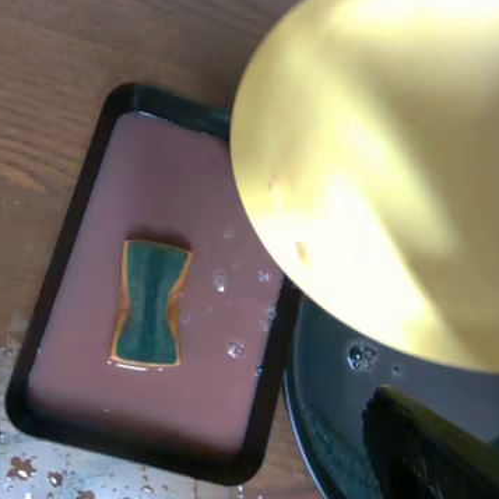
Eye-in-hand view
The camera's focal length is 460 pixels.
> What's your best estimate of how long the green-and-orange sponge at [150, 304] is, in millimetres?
About 93 mm, I think.
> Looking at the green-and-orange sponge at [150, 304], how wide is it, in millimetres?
It measures about 43 mm.
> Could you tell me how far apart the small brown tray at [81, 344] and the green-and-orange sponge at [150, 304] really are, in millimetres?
Somewhere around 62 mm.
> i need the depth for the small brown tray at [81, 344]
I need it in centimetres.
35.0 cm or so.
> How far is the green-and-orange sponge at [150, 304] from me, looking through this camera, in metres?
0.344 m.
